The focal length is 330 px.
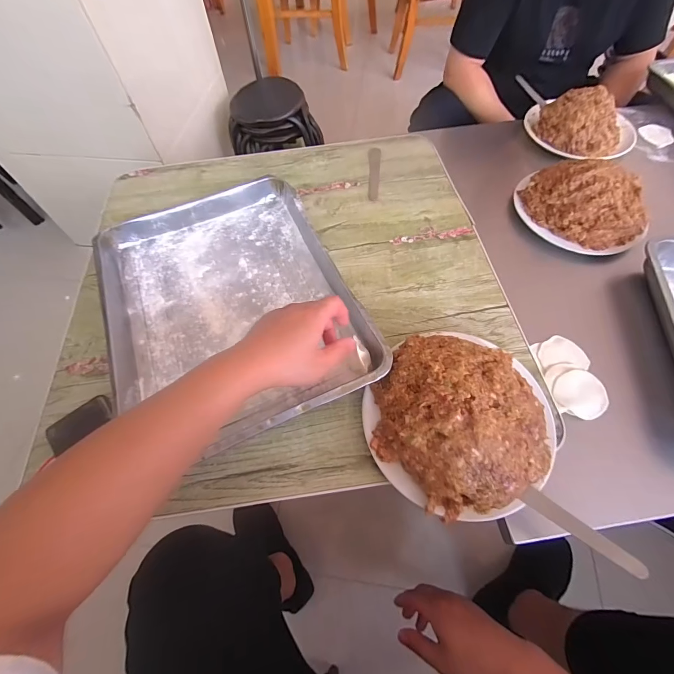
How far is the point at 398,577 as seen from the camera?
0.872m

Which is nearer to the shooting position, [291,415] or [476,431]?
[476,431]

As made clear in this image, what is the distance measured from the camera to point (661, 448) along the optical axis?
450mm

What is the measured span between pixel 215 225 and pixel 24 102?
2.648ft

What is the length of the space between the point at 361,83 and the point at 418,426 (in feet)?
7.951

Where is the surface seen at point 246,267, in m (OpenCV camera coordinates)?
(-0.149, -0.114, 0.542)

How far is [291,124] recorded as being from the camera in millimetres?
1201

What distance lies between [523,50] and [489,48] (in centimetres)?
8.6

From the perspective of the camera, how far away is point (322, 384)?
0.426 meters

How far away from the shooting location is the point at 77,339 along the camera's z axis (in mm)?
500

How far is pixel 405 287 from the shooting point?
1.675 ft

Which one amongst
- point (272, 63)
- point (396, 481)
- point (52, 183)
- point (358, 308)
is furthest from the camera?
point (272, 63)

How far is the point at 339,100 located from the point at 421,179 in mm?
1753

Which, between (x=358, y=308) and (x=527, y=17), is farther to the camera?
(x=527, y=17)

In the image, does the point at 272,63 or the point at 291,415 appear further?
the point at 272,63

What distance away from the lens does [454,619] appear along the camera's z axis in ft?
1.323

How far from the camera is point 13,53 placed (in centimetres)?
78.7

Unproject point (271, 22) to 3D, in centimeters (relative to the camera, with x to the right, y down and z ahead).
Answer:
(-37.2, -178.0, 186.6)

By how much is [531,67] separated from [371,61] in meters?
1.672

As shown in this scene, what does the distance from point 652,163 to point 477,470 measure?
82.9 centimetres

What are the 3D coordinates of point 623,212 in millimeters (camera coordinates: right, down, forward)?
(470, -204, 542)

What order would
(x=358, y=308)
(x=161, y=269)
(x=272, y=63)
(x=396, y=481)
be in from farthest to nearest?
1. (x=272, y=63)
2. (x=161, y=269)
3. (x=358, y=308)
4. (x=396, y=481)

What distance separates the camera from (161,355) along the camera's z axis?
0.466m
